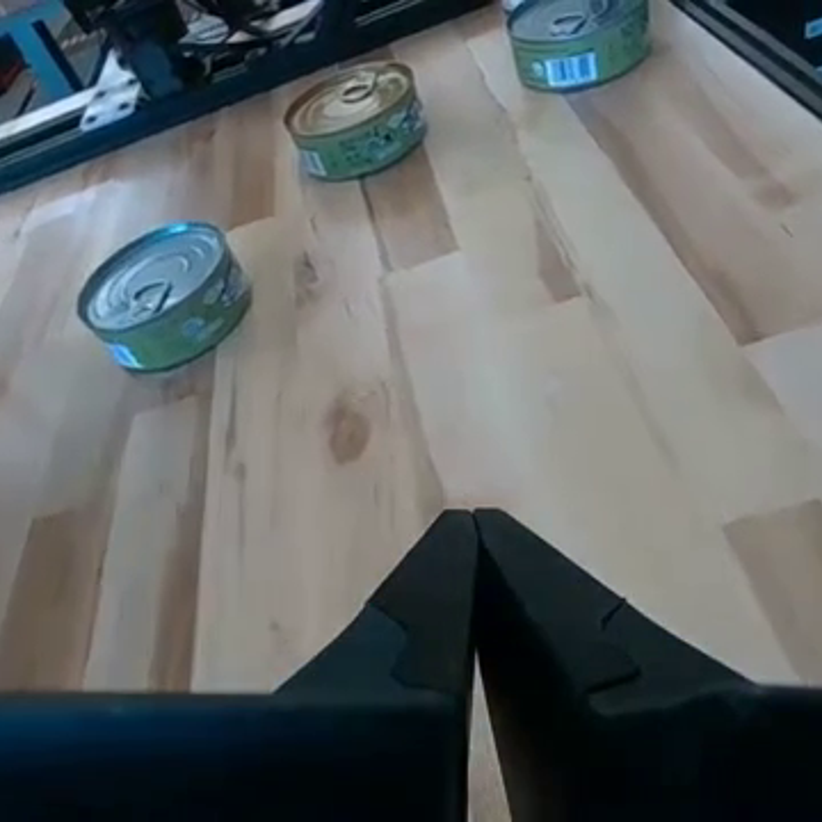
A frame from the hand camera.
Question: The green-labelled tin at (165,295) is how far from the camera?
Answer: Approximately 36.9 centimetres.

Question: Does the green-labelled tin at (165,295) fit in 5 centimetres of space side to side?
Answer: No.

